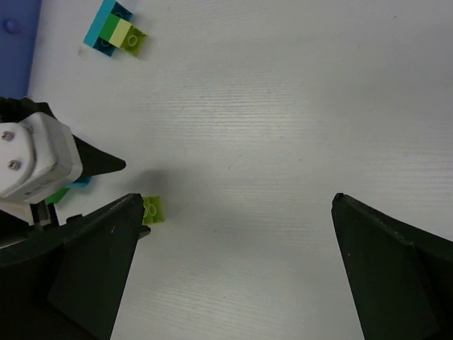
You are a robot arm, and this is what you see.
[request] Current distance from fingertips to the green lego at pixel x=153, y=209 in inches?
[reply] About 8.7 inches
